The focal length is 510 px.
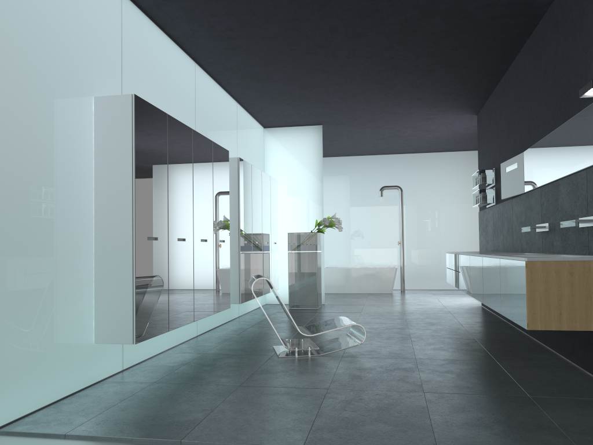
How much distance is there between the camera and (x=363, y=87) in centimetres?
835

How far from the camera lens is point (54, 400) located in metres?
4.02

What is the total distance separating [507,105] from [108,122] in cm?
580

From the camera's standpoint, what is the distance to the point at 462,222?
13.9 meters

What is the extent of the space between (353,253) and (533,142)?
8.36 metres

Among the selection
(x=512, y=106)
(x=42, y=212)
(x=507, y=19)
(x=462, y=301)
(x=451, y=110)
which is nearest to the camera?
(x=42, y=212)

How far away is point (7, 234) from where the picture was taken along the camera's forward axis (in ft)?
11.6

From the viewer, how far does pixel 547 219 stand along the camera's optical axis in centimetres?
578

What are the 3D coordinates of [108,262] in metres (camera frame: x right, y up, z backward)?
(-1.67, -0.26, -4.56)

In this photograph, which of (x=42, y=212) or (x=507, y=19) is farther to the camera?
(x=507, y=19)

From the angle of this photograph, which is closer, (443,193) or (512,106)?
(512,106)

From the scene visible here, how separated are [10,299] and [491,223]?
299 inches

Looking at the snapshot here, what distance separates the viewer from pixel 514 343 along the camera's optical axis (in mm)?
6169

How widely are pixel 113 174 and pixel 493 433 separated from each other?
11.9 feet

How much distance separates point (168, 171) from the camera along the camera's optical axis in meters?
5.24

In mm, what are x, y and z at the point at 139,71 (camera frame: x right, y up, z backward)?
(-1684, 1736, -5500)

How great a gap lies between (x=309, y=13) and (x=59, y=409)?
4.61 m

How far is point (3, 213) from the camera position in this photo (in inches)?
139

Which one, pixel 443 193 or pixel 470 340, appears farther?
pixel 443 193

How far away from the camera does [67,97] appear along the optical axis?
167 inches

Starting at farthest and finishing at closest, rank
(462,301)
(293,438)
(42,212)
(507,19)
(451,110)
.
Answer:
(462,301)
(451,110)
(507,19)
(42,212)
(293,438)

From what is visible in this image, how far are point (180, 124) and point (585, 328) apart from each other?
4272 millimetres

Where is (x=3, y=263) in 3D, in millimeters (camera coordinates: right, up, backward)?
(-2004, -203, -3515)
